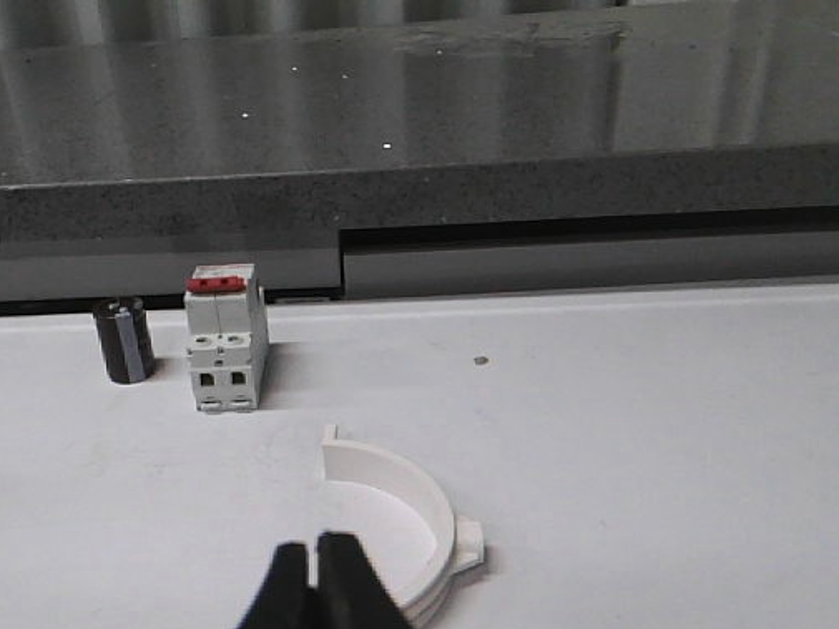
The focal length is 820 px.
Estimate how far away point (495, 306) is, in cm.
55.5
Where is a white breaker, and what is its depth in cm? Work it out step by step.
Pixel: (223, 297)
Opposite edges: (223, 266), (232, 411)
Span in pixels = √((232 - 223)² + (411 - 266)²) = 145 px
Actual span ≈ 8.2 cm
Depth = focal length · actual span / span in pixels = 820 · 8.2 / 145 = 46.4 cm
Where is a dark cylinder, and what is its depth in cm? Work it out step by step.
Pixel: (120, 316)
Opposite edges: (116, 300), (135, 382)
Span in pixels = √((135 - 116)² + (382 - 300)²) = 84 px
Actual span ≈ 5.1 cm
Depth = focal length · actual span / span in pixels = 820 · 5.1 / 84 = 49.8 cm
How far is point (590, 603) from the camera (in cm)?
32.7
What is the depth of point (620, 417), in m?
0.433
